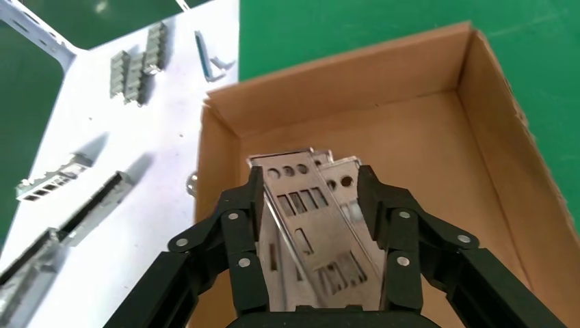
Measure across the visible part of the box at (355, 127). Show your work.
Physical span ≈ 19.3 cm
Edge pixels: (222, 89), (555, 185)
Span in the image = √((555 − 222)² + (185 − 89)²) = 347 px
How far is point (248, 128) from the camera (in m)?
0.244
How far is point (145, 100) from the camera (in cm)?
50.6
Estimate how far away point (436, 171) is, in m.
0.196
